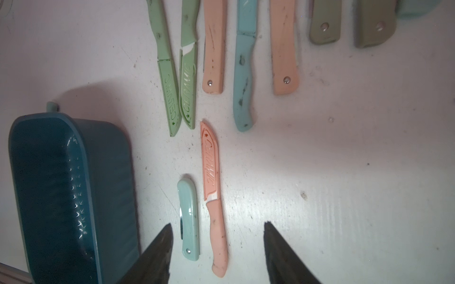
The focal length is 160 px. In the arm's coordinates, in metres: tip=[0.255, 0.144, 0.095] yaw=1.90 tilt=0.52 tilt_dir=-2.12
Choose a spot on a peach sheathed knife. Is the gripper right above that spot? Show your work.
Peach sheathed knife: pixel (210, 166)
Spot straight below the gripper: (249, 185)
Error right in the image ≈ -0.044 m
Error up in the image ≈ 0.017 m
Image right, in the arm's axes = (cos(yaw), sin(yaw)) = (cos(1.90), sin(1.90)) = (-0.323, 0.946)
Image up, in the arm's axes = (-sin(yaw), cos(yaw)) = (-0.946, -0.323)
Move = error right × image right + error up × image up = -0.044 × (-0.323, 0.946) + 0.017 × (-0.946, -0.323) = (-0.002, -0.047) m
Target = tip + move = (0.255, 0.144) + (-0.002, -0.047) = (0.253, 0.097) m
Length of the move = √((-0.002)² + (-0.047)²) = 0.047 m
Lined up (within 0.02 m)? 0.047 ≥ 0.02, so no
